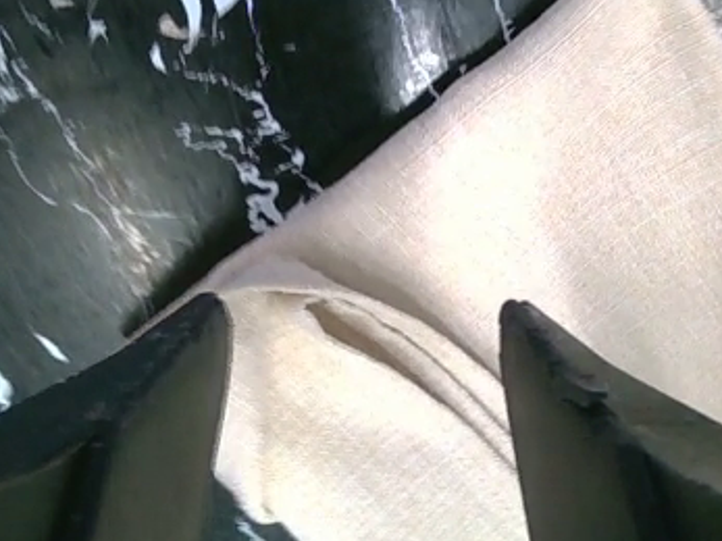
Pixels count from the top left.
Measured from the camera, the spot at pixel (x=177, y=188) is 8.4 inches away.
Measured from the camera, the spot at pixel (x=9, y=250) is 8.5 inches away.
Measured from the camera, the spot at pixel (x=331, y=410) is 8.5 inches away.
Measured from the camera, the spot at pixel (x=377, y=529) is 9.1 inches away.
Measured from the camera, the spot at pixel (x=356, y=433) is 8.7 inches away.
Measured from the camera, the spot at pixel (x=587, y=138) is 8.5 inches away.
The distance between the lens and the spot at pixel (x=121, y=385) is 3.9 inches.
